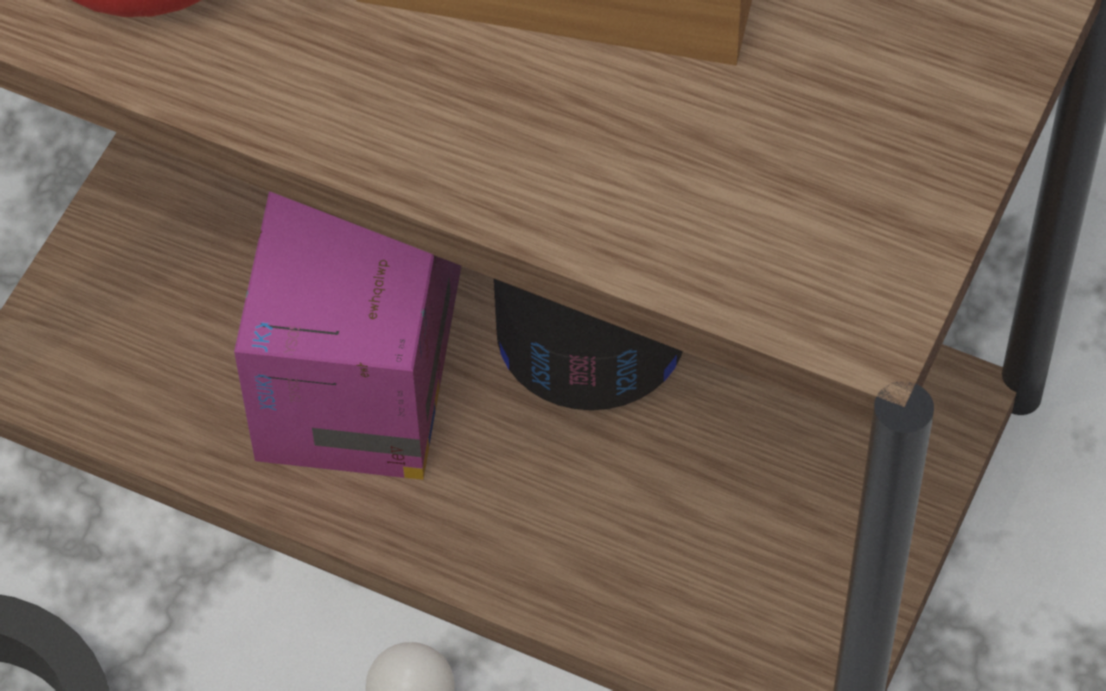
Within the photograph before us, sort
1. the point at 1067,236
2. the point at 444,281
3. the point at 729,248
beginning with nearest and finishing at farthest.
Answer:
the point at 729,248 → the point at 1067,236 → the point at 444,281

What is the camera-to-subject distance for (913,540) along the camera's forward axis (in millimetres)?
1110

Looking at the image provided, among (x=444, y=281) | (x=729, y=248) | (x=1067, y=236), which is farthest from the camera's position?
(x=444, y=281)

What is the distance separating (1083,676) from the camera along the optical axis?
1.099 m

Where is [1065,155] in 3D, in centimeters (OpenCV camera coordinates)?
(16.4, -6.1, 101.5)

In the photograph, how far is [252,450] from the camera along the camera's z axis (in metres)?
1.133

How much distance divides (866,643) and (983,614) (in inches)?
6.11

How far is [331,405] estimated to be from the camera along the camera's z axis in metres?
1.088

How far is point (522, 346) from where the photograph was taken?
3.657 feet

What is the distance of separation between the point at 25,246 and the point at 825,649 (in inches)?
13.47

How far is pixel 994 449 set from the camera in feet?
3.754

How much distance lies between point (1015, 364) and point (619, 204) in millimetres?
275

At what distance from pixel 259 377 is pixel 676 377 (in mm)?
159

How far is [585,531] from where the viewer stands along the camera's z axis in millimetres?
1114

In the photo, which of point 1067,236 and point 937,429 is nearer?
point 1067,236

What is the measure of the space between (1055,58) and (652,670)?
0.277 metres

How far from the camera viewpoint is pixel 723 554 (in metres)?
1.108

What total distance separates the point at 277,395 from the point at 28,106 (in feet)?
0.695

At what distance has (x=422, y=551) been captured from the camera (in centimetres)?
111.0

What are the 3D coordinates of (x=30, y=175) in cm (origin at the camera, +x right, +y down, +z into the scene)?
(-19.9, -6.5, 121.4)

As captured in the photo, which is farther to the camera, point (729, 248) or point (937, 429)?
point (937, 429)

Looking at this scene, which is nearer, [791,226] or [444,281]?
[791,226]

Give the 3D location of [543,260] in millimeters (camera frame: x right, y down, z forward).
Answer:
(-3, -24, 888)
